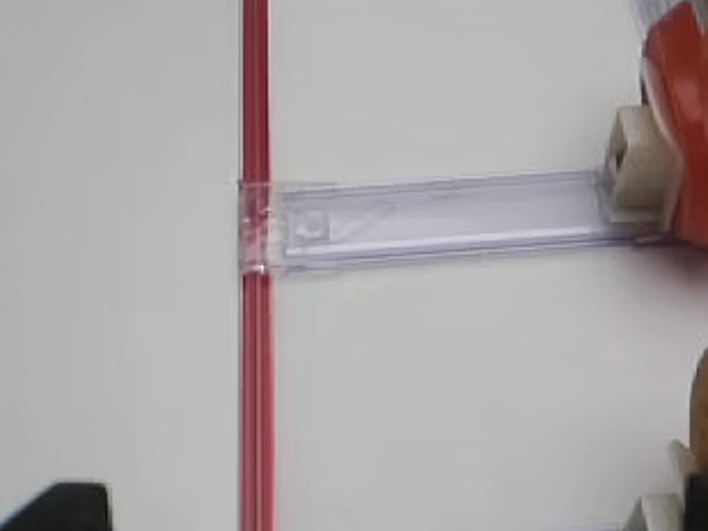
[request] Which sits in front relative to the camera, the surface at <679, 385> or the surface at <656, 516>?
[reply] the surface at <656, 516>
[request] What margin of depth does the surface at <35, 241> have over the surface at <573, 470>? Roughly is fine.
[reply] approximately 50 millimeters
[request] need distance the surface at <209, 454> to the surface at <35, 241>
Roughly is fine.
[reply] approximately 98 millimeters
